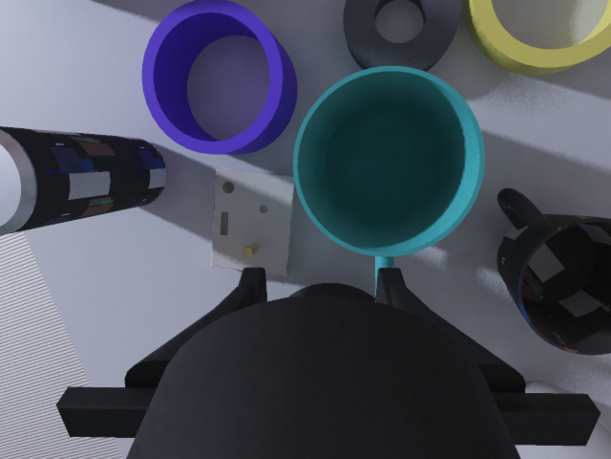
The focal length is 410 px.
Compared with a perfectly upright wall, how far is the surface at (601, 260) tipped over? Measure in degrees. 7
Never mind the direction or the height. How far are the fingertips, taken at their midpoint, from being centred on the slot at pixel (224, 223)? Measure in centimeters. 9
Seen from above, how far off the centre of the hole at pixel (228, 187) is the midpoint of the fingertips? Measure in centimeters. 9
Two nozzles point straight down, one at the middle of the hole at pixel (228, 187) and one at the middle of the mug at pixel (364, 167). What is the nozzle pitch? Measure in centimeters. 11
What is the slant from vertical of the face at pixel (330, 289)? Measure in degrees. 0
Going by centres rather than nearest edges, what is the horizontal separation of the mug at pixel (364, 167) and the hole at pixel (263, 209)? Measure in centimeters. 9
